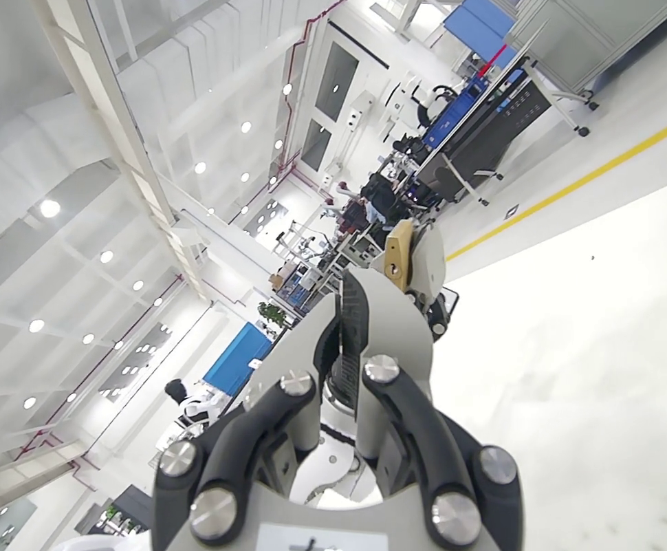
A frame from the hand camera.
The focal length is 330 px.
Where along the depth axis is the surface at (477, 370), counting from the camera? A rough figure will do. 46 centimeters.
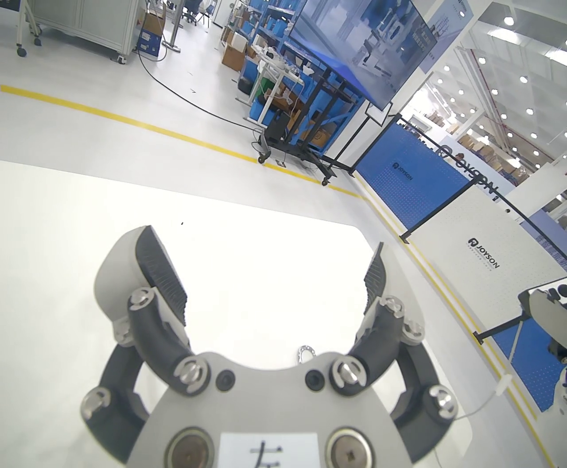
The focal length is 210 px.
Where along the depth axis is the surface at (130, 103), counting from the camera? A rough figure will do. 165 centimeters.
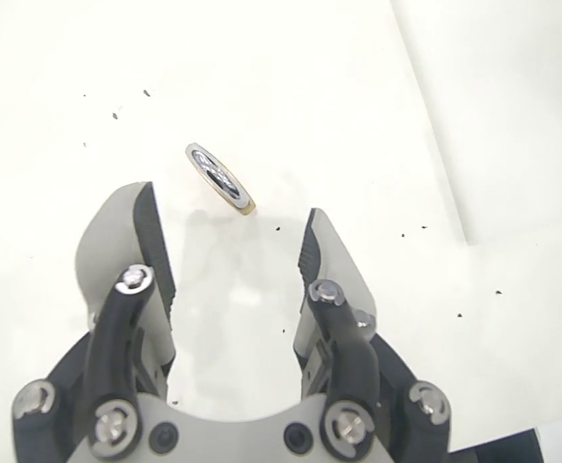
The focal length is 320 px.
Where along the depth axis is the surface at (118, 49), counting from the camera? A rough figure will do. 18 centimeters.
